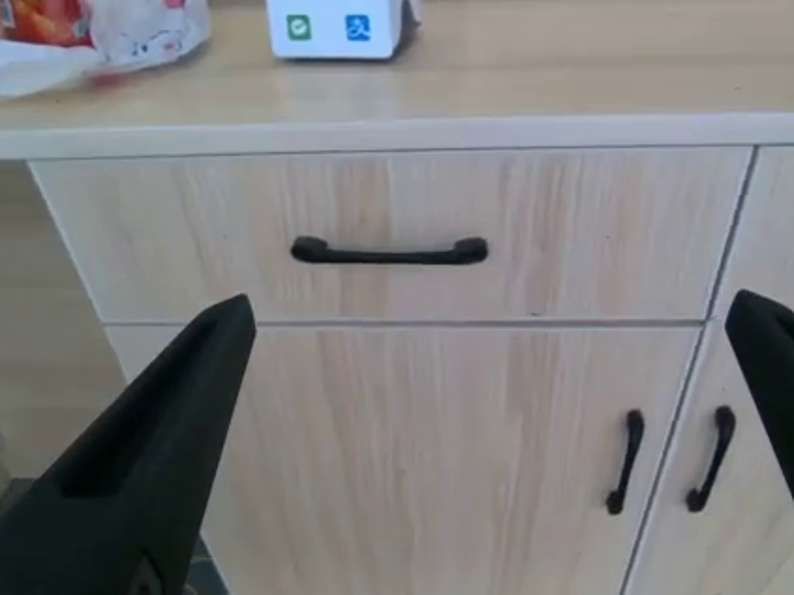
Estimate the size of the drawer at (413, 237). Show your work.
True span ≈ 47.0 cm
Endpoints: (67, 242), (726, 233)
Span in pixels = sqrt((726 - 67)^2 + (242 - 233)^2) = 659 px
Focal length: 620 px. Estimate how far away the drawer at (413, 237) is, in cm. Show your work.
Depth = focal length * true span / span in pixels = 620 * 47.0 / 659 = 44.2 cm
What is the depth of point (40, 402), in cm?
126.3
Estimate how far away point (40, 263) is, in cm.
103.4
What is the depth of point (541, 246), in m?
0.440
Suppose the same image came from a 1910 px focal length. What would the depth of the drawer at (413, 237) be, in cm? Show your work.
Depth = focal length * true span / span in pixels = 1910 * 47.0 / 659 = 136.2 cm
